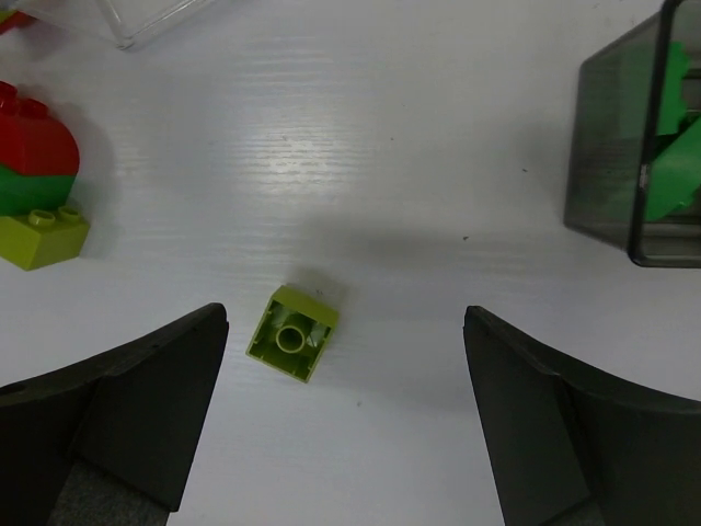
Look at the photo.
Should the gripper move right or left so that it ends up closer to the yellow-green brick located at 37,240?
1. left
2. right
=> 1. left
Measured from the camera's view, what's the offset of the lime brick located at 296,328 from the yellow-green brick located at 37,240 in left/right, up/down and forward/back?
1. left by 4.3in, then up by 1.5in, then forward by 0.4in
2. left by 4.3in, then down by 1.5in, then forward by 0.4in
3. right by 4.3in, then up by 1.5in, then forward by 0.4in
4. right by 4.3in, then down by 1.5in, then forward by 0.4in
=> 4. right by 4.3in, then down by 1.5in, then forward by 0.4in
